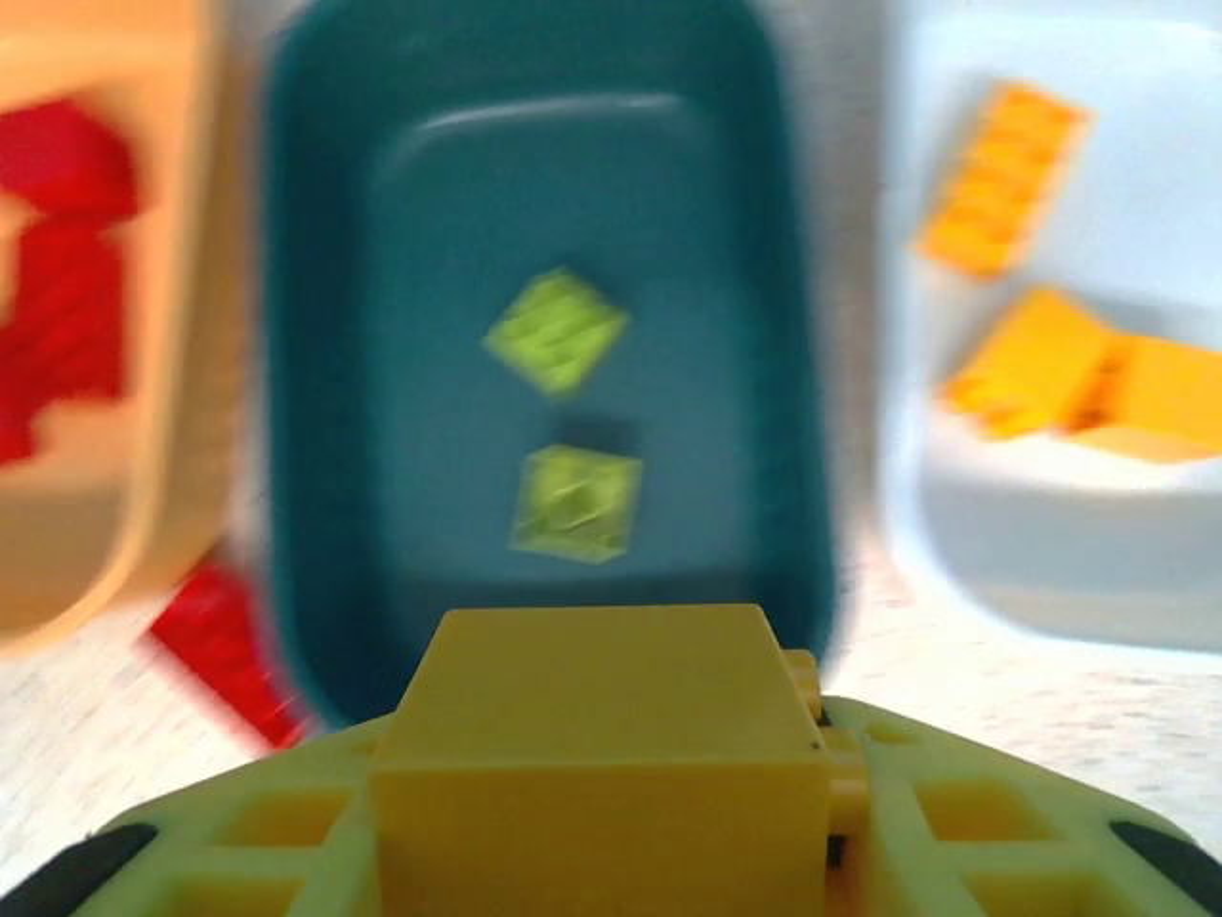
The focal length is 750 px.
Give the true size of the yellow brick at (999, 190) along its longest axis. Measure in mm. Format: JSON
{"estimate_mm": 66}
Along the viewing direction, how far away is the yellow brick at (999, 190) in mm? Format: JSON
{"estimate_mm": 257}
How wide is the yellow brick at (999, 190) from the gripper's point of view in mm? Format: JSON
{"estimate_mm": 32}
